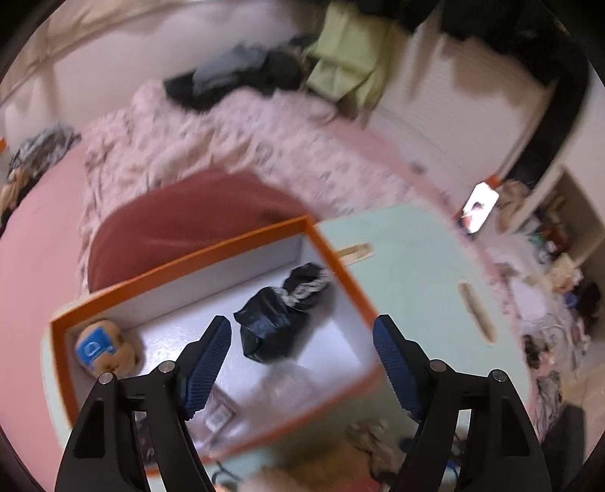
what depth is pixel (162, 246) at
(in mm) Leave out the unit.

220

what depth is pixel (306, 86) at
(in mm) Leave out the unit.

826

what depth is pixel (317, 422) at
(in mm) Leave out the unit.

168

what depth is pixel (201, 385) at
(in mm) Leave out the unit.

72

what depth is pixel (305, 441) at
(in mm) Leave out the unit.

157

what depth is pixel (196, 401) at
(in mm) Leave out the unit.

65

